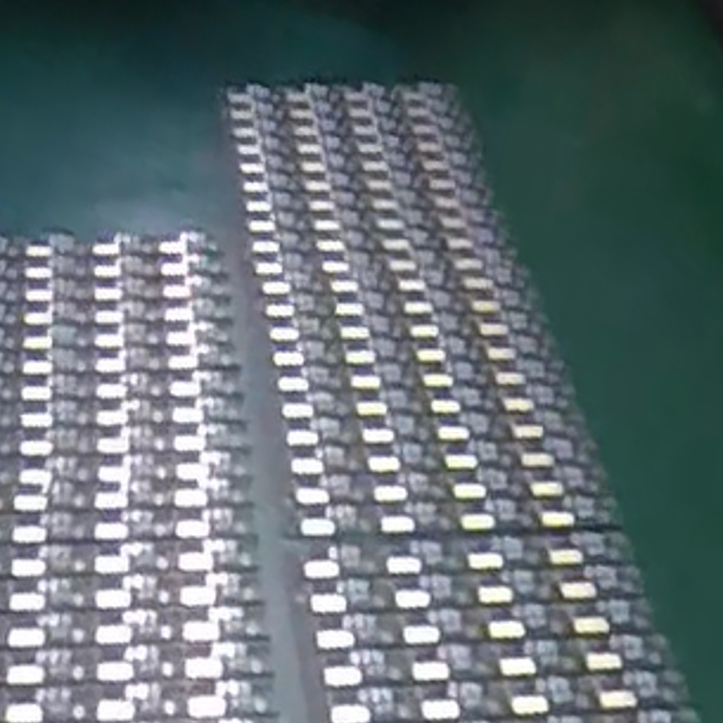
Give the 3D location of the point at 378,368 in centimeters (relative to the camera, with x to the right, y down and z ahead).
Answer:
(0.4, 0.2, 42.5)

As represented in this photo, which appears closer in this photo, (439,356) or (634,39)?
(439,356)

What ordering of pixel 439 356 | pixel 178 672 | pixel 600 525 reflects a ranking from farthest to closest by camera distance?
1. pixel 439 356
2. pixel 600 525
3. pixel 178 672

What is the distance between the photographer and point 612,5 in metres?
0.571

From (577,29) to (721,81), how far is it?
0.054m

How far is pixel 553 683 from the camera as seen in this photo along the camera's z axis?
0.354 metres

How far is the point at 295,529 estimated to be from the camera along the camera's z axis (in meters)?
0.381

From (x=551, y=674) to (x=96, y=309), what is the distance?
0.161 m

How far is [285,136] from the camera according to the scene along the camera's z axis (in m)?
0.501

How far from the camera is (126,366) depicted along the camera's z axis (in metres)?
0.416

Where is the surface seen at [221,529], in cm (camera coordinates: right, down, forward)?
(-3.4, 4.1, 37.8)

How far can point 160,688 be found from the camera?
34.4 cm

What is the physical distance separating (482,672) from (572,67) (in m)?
0.276

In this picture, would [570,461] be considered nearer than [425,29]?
Yes

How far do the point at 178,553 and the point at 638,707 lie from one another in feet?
0.355

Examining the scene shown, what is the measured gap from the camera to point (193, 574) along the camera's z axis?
0.366 metres

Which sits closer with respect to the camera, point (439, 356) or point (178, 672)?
point (178, 672)

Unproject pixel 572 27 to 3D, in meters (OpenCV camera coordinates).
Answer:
(0.076, -0.122, 0.569)

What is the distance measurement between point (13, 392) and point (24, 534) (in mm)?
50

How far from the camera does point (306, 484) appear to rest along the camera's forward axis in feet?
1.286

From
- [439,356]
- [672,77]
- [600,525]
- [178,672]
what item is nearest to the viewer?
[178,672]

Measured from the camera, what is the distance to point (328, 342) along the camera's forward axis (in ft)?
1.414

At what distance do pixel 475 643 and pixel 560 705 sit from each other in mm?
23
